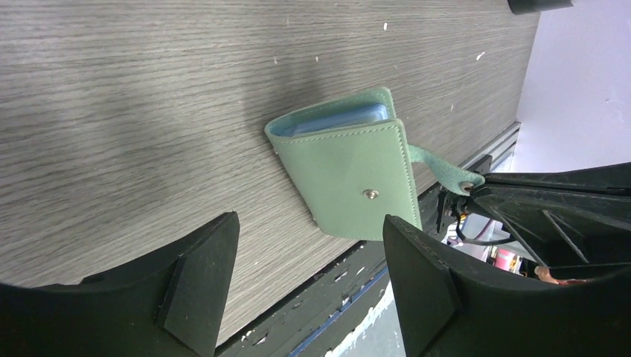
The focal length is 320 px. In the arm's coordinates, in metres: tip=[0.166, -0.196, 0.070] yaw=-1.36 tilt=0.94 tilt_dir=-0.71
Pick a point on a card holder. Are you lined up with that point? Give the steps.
Card holder: at (347, 163)
Spot straight below the gripper: (234, 186)
Error right in the picture ≈ 0.044 m
Error up in the picture ≈ 0.013 m
Picture right, in the arm's axes = (cos(yaw), sin(yaw)) = (cos(-1.36), sin(-1.36)) = (0.209, -0.978)
Picture up, in the arm's axes = (-sin(yaw), cos(yaw)) = (0.978, 0.209)
Move = error right * picture right + error up * picture up = 0.044 * (0.209, -0.978) + 0.013 * (0.978, 0.209) = (0.022, -0.040) m
Target = tip + move = (0.166, -0.196) + (0.022, -0.040) = (0.188, -0.236) m
Distance to move = sqrt(0.022^2 + (-0.040)^2) = 0.046 m
Lined up (within 0.02 m)? 0.046 >= 0.02, so no
